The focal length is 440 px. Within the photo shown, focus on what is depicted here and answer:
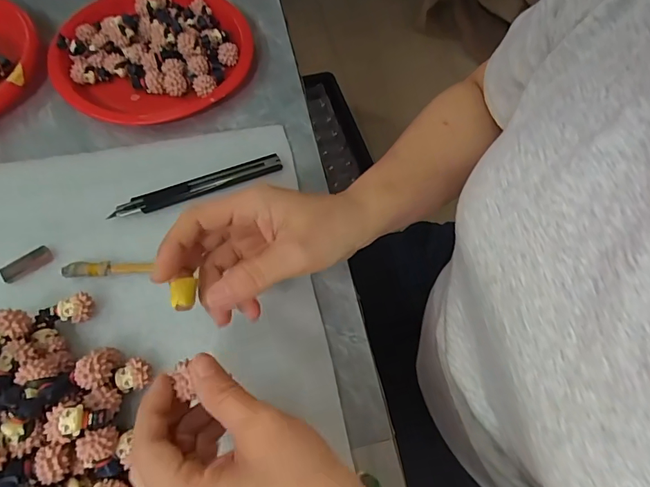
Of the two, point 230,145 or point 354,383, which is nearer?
point 354,383

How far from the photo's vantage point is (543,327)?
0.744 ft

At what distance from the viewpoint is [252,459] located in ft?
0.657

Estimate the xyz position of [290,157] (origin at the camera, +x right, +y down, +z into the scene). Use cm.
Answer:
(-2.9, -7.4, 37.3)

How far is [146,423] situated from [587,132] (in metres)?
0.252

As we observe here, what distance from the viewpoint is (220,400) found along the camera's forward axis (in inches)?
8.73

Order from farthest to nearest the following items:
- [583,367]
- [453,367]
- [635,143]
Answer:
1. [453,367]
2. [583,367]
3. [635,143]

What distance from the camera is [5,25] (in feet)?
1.396

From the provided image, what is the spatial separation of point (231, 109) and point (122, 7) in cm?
16.1

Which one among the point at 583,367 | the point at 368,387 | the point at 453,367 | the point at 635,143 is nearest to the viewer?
the point at 635,143

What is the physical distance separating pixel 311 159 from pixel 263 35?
165 millimetres

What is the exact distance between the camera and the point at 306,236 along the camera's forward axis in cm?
25.0

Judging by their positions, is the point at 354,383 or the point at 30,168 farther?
the point at 30,168

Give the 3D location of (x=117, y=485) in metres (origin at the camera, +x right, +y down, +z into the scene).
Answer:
(-0.115, 0.134, 0.257)

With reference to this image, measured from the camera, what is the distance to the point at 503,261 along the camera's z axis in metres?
0.251

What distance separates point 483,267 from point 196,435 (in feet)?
0.622

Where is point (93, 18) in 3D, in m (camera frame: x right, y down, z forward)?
(-0.227, -0.221, 0.420)

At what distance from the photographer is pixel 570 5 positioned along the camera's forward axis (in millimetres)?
232

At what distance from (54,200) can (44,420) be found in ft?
0.567

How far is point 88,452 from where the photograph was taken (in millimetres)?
254

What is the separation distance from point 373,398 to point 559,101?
0.219m

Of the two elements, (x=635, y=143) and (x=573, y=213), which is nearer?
(x=635, y=143)

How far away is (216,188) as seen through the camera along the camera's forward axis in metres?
0.359
